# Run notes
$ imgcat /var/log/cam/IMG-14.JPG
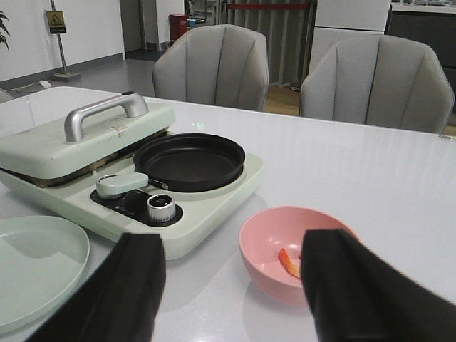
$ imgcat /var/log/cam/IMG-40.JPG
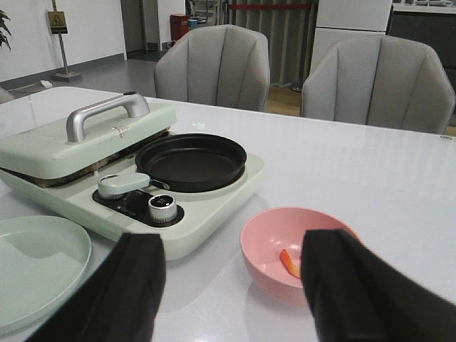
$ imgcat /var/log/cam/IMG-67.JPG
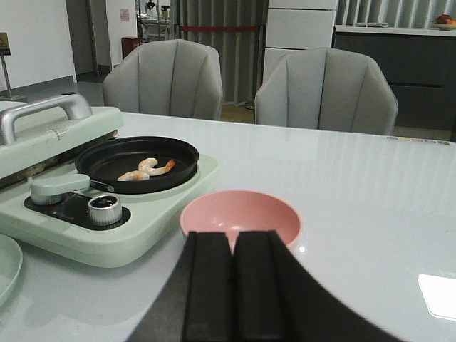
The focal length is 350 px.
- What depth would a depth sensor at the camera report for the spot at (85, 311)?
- I'd say 331 mm.
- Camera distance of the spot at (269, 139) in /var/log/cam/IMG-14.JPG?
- That's 777 mm.
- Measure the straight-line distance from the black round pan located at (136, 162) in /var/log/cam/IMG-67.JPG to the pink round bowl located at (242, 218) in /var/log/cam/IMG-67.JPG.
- About 194 mm.
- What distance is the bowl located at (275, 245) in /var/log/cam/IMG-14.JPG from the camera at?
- Around 420 mm.
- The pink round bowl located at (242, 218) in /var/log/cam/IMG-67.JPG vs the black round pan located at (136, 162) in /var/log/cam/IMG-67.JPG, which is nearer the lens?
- the pink round bowl
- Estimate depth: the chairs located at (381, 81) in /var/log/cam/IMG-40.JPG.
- The camera is 1210 mm from the chairs located at (381, 81) in /var/log/cam/IMG-40.JPG.
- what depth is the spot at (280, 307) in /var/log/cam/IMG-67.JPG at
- Estimated at 81 mm.
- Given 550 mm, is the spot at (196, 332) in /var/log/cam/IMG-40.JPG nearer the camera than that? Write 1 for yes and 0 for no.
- 1
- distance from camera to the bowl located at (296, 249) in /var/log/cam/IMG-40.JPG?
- The depth is 423 mm.
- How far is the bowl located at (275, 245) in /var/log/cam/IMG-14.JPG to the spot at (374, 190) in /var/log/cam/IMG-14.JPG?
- It comes to 261 mm.
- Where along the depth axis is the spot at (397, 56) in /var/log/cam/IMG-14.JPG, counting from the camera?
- Depth: 1180 mm.
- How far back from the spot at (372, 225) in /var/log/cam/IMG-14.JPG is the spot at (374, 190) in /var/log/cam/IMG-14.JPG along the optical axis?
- The spot at (374, 190) in /var/log/cam/IMG-14.JPG is 89 mm farther back.
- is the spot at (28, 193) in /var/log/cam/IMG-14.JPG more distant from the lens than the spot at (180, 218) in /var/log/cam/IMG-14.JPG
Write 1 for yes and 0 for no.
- 1
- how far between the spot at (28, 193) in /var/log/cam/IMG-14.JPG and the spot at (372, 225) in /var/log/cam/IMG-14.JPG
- Somewhere around 481 mm.
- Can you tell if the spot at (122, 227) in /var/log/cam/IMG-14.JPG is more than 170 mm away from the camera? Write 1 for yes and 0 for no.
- 1
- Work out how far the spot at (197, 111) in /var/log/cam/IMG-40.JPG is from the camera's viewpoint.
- The camera is 946 mm from the spot at (197, 111) in /var/log/cam/IMG-40.JPG.
